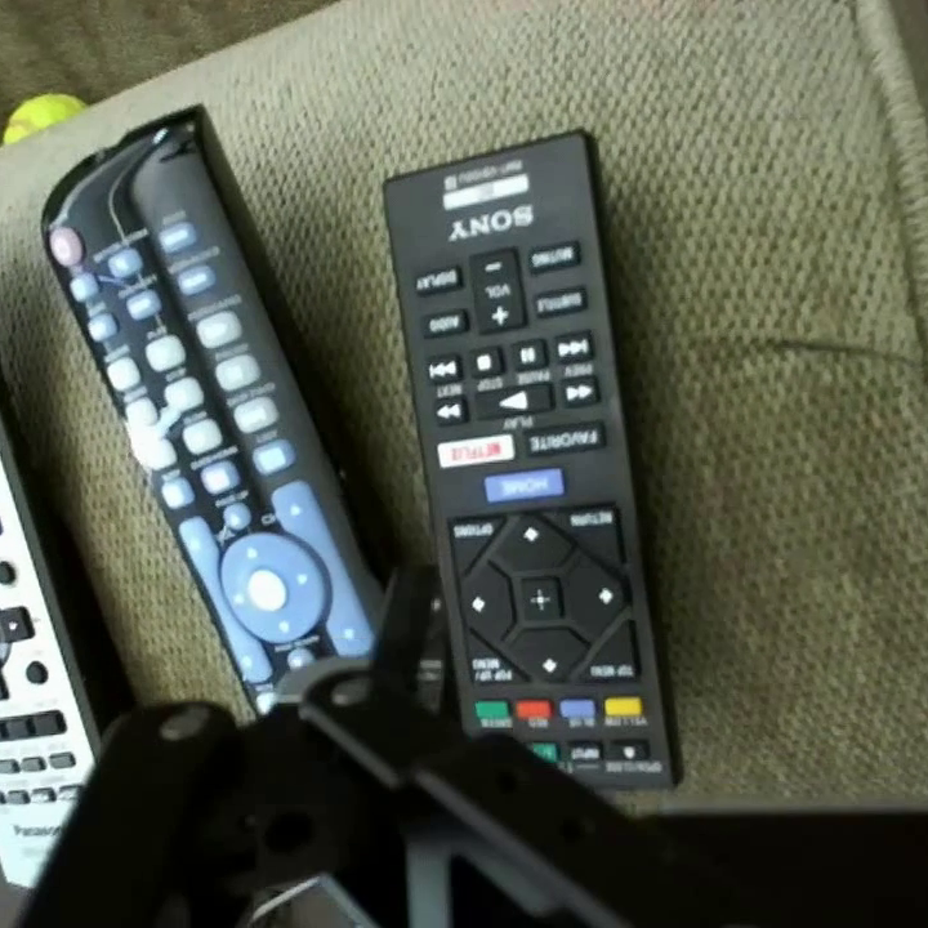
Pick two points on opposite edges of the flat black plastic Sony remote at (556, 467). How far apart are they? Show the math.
Actual size ≈ 3.8 cm
Edges: (428, 485), (628, 457)
Size in the image = √((628 − 428)² + (485 − 457)²) = 202 px
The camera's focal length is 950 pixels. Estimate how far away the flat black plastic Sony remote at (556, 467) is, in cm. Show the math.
Distance = focal length × actual size / size in the image = 950 × 3.8 / 202 = 17.9 cm
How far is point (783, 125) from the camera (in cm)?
19.3
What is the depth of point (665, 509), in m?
0.187
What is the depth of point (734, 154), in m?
0.192
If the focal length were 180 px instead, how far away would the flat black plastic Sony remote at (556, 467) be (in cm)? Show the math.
Distance = focal length × actual size / size in the image = 180 × 3.8 / 202 = 3.4 cm
